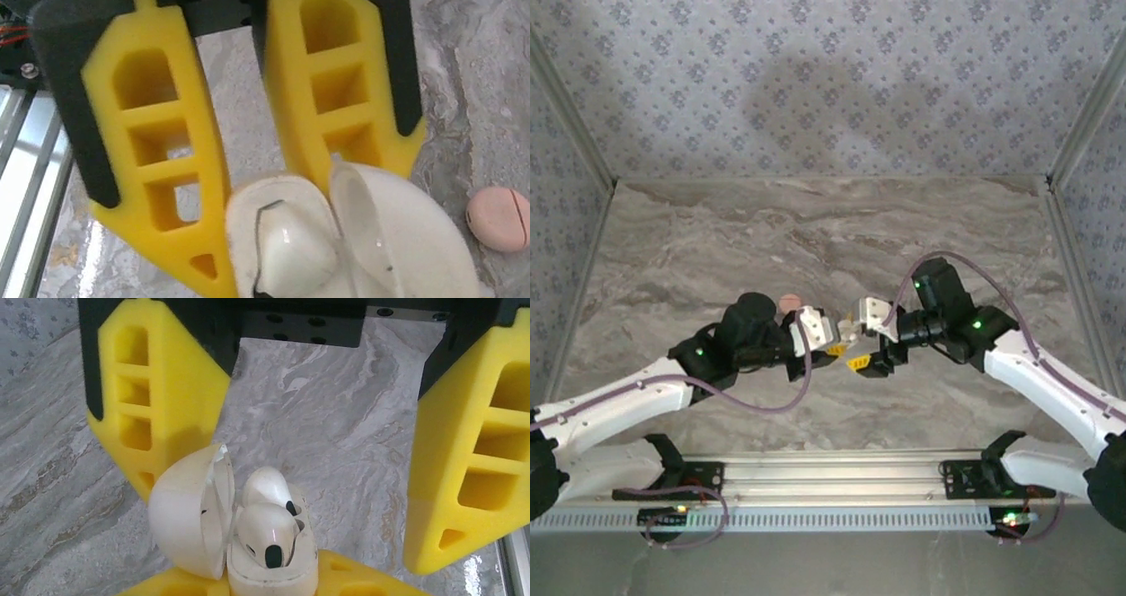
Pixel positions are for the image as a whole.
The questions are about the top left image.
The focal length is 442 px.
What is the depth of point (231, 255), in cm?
8.0
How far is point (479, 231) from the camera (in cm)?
31.2
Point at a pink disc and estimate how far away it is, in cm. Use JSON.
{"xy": [503, 218], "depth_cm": 31.0}
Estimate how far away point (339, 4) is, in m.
0.081
